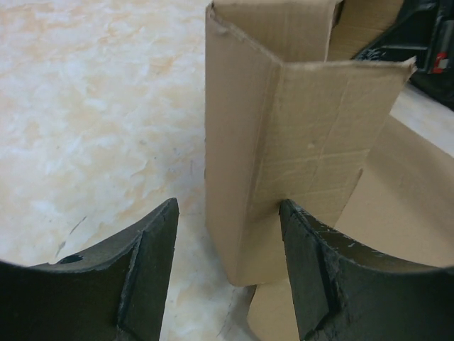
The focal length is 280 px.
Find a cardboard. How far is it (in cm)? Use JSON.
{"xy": [295, 120], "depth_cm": 11.7}
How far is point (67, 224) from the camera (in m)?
0.237
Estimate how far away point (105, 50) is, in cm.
37.4
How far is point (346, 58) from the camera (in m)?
0.339
